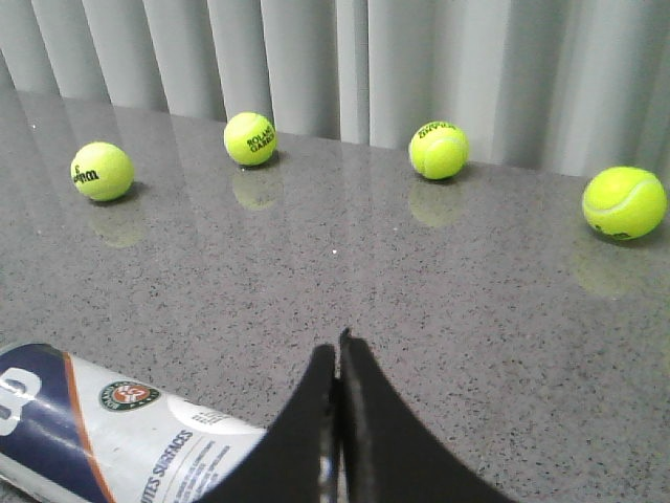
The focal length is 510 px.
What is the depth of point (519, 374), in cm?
35.9
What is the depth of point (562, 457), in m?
0.304
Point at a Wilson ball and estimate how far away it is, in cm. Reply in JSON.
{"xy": [101, 168], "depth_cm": 58.9}
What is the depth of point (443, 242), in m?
0.510
